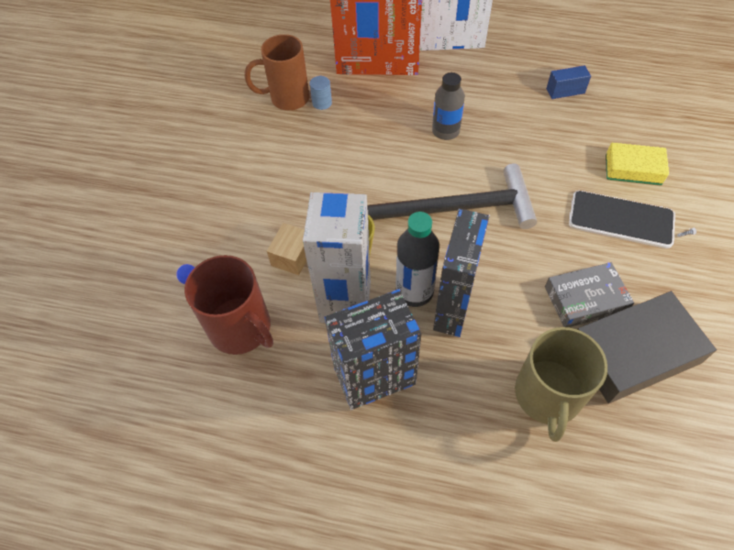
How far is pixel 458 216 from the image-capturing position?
2.483ft

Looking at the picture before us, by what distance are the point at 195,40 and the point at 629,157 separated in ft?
2.718

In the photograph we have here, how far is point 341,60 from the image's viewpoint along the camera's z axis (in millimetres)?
1111

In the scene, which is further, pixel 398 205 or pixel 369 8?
pixel 369 8

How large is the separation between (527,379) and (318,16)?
2.801ft

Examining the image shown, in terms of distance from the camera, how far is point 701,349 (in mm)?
791

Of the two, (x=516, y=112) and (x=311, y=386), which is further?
(x=516, y=112)

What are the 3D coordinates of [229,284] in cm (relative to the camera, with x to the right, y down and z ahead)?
(-19.2, 1.3, 86.2)

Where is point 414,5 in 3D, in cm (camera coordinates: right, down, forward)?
(7.7, -44.2, 100.9)

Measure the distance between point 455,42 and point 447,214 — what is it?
391 mm

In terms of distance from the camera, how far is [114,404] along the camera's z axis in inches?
32.39

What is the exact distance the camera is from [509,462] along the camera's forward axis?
30.29 inches

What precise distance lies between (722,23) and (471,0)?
0.512 meters

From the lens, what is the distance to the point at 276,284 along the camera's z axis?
2.991 ft

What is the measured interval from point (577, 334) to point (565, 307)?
102 mm

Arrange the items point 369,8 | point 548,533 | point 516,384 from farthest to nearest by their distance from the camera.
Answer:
point 369,8 > point 516,384 > point 548,533

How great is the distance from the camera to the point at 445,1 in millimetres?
1080

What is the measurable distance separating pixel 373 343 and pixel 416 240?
153 millimetres

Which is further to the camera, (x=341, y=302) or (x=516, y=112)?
(x=516, y=112)

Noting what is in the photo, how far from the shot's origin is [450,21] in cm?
111.5

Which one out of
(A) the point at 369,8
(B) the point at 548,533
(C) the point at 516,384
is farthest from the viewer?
(A) the point at 369,8

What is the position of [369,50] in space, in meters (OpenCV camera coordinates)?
(0.004, -0.397, 1.091)

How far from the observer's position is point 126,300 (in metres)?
0.905
